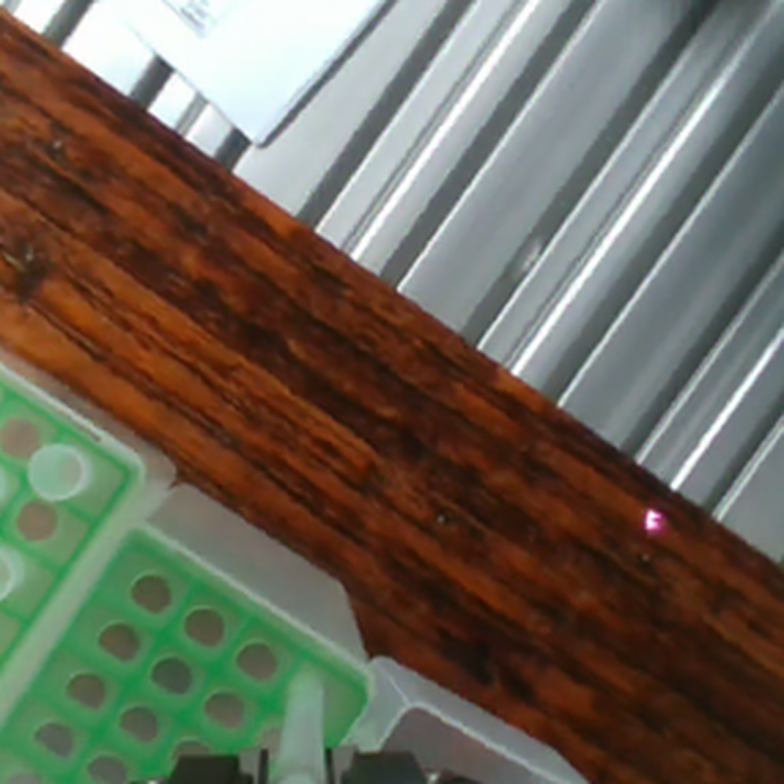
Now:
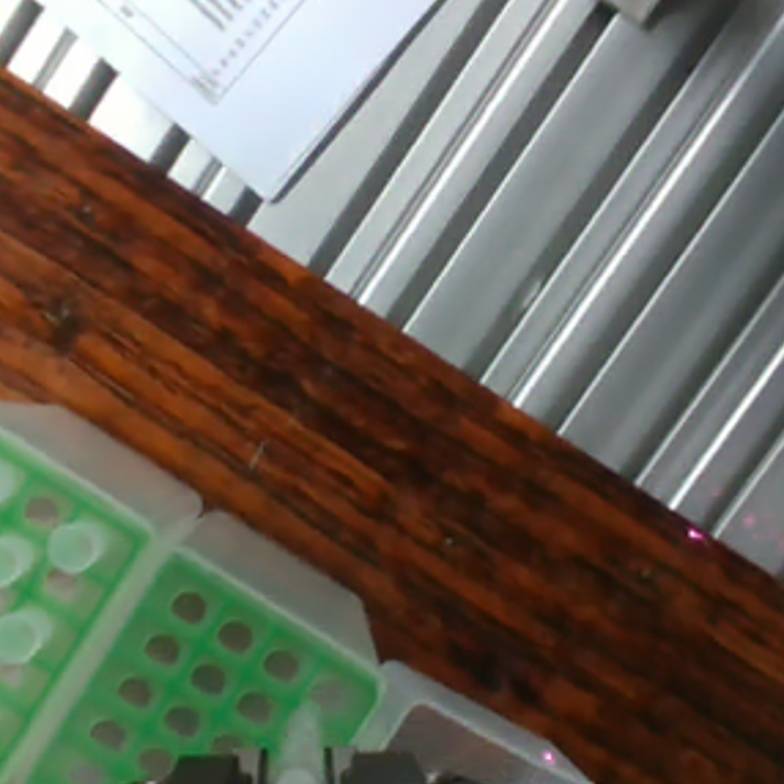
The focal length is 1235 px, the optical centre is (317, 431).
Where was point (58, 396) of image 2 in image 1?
[17, 346]
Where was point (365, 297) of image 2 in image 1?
[358, 252]
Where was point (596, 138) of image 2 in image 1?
[601, 97]
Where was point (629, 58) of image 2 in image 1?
[637, 11]
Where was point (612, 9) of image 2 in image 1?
out of view
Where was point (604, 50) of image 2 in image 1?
[613, 1]
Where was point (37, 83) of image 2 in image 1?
[6, 4]
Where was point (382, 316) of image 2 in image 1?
[375, 273]
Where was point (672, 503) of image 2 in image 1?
[674, 482]
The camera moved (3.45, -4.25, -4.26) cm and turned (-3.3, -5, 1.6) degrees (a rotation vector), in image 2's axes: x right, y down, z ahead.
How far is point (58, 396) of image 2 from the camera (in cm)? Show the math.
In image 1: (17, 346)
Lens distortion: small
Without the rotation = (17, 346) rotated by (3.3, 5, -1.6) degrees = (125, 283)
Parallax in y = 283 − 396 = -113 px
Pixels from centre = 283 − 431 = -148 px
Depth = (focal length × move down − pixels from centre × move ahead) / parallax = (1235 × (-4.25) − (-148) × (-4.26)) / (-113) = (-5248.75 − 630.48) / (-113) = -5879.23 / (-113) = 52.0 cm
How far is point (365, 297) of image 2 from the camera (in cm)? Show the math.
In image 1: (358, 252)
Lens distortion: small
Without the rotation = (358, 252) rotated by (3.3, 5, -1.6) degrees = (461, 175)
Parallax in y = 175 − 297 = -122 px
Pixels from centre = 175 − 431 = -256 px
Depth = (focal length × move down − pixels from centre × move ahead) / parallax = (1235 × (-4.25) − (-256) × (-4.26)) / (-122) = (-5248.75 − 1090.56) / (-122) = -6339.31 / (-122) = 52.0 cm
